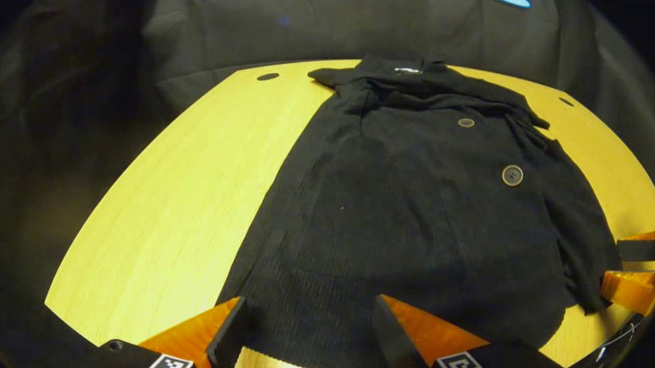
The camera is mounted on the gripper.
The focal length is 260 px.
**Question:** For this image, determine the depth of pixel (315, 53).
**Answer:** 70.9 centimeters

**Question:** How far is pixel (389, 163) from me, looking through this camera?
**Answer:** 22.1 centimeters

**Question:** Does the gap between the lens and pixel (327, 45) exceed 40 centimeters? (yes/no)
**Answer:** yes

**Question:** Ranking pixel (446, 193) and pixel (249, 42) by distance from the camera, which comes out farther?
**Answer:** pixel (249, 42)

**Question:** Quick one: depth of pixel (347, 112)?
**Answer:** 28.3 centimeters

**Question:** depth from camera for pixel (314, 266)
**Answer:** 15.2 centimeters

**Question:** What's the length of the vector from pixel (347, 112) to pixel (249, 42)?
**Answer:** 67.2 centimeters

